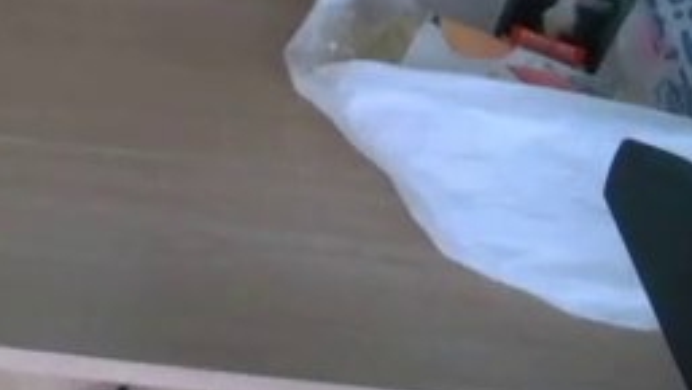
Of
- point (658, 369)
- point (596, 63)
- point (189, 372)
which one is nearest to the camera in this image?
point (189, 372)

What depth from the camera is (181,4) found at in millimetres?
565

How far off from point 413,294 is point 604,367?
0.095 meters

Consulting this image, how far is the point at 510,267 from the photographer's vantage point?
1.436 ft

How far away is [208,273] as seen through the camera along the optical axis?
455mm

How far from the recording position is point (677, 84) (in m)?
0.511

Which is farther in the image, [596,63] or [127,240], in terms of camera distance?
[596,63]

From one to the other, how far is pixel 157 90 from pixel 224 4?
0.085 m

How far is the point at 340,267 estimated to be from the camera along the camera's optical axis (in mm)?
470

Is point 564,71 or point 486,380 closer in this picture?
point 486,380

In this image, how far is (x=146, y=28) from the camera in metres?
0.548

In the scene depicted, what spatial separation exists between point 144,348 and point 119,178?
0.103 meters

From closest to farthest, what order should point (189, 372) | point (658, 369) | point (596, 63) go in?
point (189, 372)
point (658, 369)
point (596, 63)

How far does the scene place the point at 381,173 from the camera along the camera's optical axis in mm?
509

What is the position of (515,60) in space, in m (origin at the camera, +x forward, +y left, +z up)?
(0.490, -0.083, 0.069)

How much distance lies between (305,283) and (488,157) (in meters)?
0.112

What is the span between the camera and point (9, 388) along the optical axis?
1.577ft

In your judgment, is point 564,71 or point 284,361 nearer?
point 284,361

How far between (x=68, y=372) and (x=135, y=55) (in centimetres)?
20.2

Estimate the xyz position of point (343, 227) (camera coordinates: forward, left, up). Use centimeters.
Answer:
(48.5, 0.4, -1.8)

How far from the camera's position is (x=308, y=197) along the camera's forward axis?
1.618 feet

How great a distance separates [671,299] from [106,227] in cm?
37.7

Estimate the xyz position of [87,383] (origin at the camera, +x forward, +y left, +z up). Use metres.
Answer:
(0.458, 0.137, -0.100)
